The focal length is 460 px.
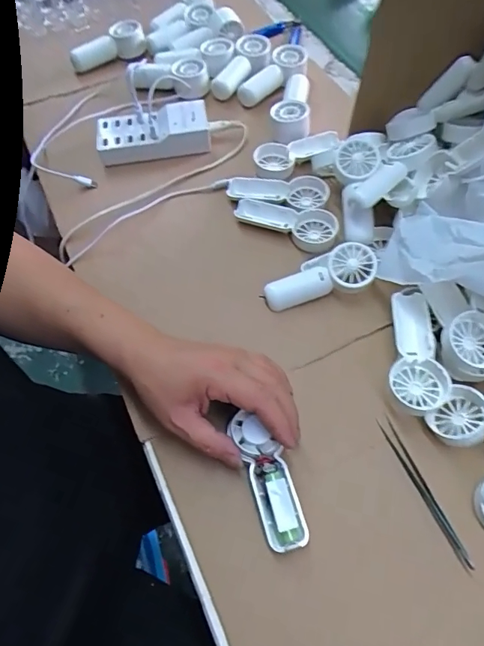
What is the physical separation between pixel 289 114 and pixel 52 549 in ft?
1.706

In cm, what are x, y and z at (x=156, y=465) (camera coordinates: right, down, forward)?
(-7.3, 12.2, 39.4)

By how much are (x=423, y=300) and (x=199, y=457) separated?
0.245 meters

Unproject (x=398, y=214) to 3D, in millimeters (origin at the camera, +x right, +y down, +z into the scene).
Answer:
(147, -102, 433)

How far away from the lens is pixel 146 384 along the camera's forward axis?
0.365 m

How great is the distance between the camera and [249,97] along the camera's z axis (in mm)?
598

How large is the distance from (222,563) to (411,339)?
249mm

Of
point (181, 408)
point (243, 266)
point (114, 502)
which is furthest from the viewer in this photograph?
point (243, 266)

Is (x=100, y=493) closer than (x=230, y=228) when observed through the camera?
Yes

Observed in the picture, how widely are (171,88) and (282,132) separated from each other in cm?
16.2

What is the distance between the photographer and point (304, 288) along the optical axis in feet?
1.471

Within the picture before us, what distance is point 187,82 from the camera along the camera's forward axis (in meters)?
0.600

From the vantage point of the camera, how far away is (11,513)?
0.395 metres

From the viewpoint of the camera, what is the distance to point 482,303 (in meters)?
0.391

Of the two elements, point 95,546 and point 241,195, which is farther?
point 241,195

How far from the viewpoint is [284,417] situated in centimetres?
34.9

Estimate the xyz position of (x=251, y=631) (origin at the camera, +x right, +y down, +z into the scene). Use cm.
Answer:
(0.7, 23.8, 35.6)

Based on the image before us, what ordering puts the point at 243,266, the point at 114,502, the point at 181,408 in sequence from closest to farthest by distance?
the point at 181,408 < the point at 114,502 < the point at 243,266

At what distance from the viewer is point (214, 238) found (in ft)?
1.658

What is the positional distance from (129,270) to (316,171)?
0.775 ft

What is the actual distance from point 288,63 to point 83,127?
282 mm

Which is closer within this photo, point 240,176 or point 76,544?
point 76,544

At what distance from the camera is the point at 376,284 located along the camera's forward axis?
457 millimetres
